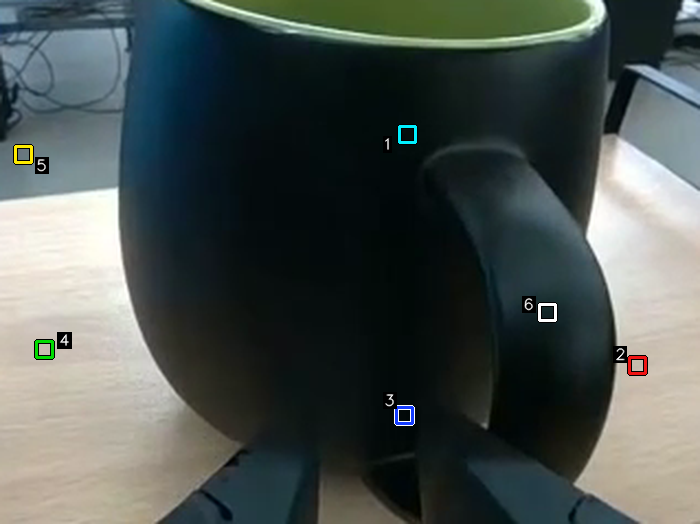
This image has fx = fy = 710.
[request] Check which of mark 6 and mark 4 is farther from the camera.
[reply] mark 4
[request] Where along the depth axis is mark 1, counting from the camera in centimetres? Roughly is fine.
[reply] 11
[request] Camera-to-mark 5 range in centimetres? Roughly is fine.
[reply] 214
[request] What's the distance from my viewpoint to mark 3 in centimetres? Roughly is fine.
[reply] 14
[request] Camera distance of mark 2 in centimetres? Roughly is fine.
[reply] 22
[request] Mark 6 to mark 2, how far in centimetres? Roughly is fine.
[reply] 14
